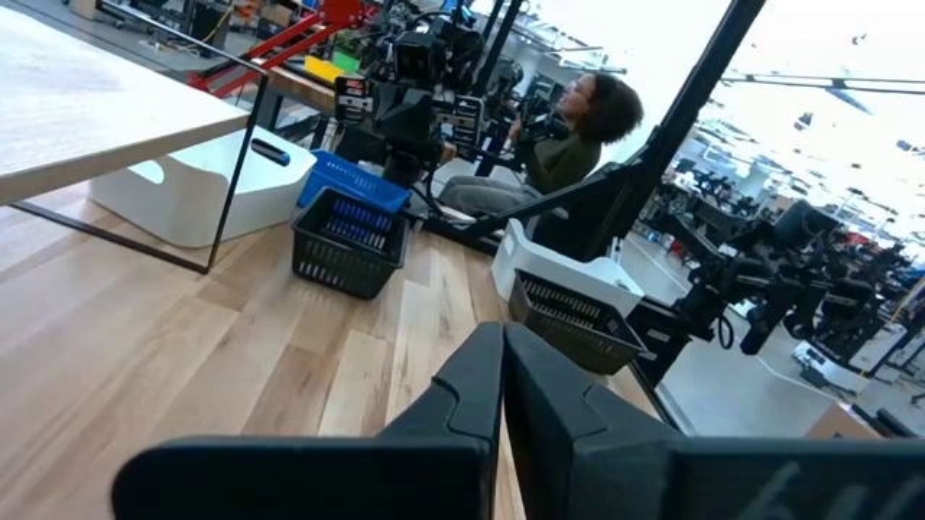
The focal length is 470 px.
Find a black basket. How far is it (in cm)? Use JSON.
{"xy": [349, 250], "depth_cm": 45.9}
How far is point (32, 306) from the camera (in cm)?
30.4
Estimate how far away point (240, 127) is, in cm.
35.5
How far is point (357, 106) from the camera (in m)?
0.613
